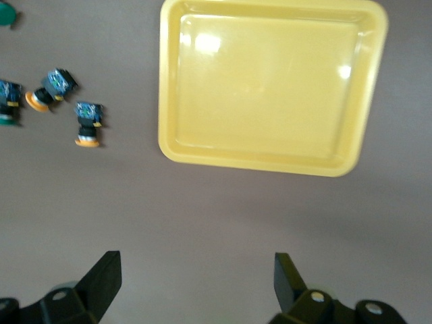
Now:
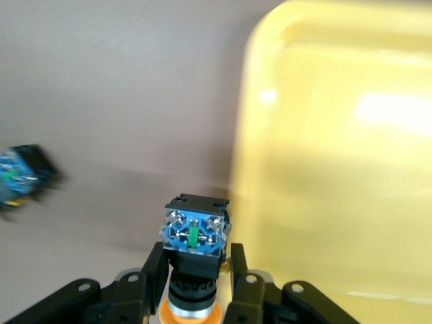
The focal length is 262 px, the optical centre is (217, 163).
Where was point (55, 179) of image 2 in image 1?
[76, 88]
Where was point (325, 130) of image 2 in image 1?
[211, 53]
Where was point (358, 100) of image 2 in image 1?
[226, 36]
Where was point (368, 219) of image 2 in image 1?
[240, 103]
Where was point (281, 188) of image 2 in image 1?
[192, 87]
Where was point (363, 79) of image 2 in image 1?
[227, 24]
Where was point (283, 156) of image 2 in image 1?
[191, 69]
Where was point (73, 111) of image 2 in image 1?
[84, 50]
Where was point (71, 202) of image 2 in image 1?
[86, 100]
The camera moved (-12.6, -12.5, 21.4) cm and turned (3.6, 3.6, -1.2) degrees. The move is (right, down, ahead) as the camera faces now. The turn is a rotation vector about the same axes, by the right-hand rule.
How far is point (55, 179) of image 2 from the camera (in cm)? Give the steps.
Same point in image 1: (76, 88)
Lens distortion: small
With the camera's turn undone = (76, 88) rotated by (-3.6, -3.6, 1.2) degrees = (58, 100)
Parallax in y = 100 - 179 = -79 px
Pixels from centre = 100 - 163 = -63 px
Depth = (focal length · move down - pixels from centre · move ahead) / parallax = (262 · (-12.5) - (-63) · 21.4) / (-79) = (-3275 - (-1348.2)) / (-79) = -1926.8 / (-79) = 24.4 cm
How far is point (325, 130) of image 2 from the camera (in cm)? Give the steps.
Same point in image 1: (211, 53)
Lens distortion: small
With the camera's turn undone = (211, 53) rotated by (-3.6, -3.6, 1.2) degrees = (197, 71)
Parallax in x = 197 - 325 = -128 px
Pixels from centre = 197 - 217 = -20 px
Depth = (focal length · move right - pixels from centre · move ahead) / parallax = (262 · (-12.6) - (-20) · 21.4) / (-128) = (-3301.2 - (-428)) / (-128) = -2873.2 / (-128) = 22.4 cm
